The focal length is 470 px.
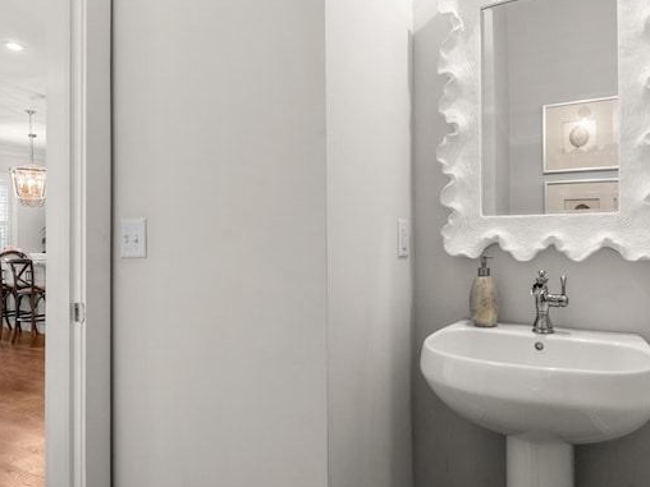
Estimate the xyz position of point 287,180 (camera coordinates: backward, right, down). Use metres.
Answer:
(-1.14, -0.09, -0.15)

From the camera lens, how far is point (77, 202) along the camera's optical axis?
1369mm

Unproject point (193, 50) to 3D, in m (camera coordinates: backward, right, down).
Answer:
(-1.28, -0.35, -0.52)

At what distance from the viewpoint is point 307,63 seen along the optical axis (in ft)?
3.63

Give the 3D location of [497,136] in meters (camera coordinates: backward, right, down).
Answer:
(-1.48, 0.55, -0.34)

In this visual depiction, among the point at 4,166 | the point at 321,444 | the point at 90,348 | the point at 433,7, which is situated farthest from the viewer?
the point at 4,166

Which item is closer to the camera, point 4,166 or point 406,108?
point 406,108

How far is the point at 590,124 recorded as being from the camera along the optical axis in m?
1.34

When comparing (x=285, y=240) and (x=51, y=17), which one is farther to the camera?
(x=51, y=17)

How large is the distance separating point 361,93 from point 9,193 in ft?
29.7

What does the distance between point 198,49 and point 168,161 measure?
313 mm

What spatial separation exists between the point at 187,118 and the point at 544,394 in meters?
1.10

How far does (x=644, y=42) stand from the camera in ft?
4.08

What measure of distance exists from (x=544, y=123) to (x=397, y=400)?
0.98 m

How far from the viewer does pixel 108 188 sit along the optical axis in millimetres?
1419

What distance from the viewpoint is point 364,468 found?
124cm

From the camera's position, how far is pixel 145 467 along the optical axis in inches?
53.6

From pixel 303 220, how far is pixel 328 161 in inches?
5.8

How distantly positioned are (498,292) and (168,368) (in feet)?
3.34

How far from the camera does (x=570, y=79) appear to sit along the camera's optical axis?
4.55 feet

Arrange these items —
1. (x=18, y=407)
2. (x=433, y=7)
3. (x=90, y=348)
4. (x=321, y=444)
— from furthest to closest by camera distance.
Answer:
(x=18, y=407) > (x=433, y=7) > (x=90, y=348) > (x=321, y=444)

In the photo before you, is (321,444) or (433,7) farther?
(433,7)

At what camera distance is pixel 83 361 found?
135 centimetres
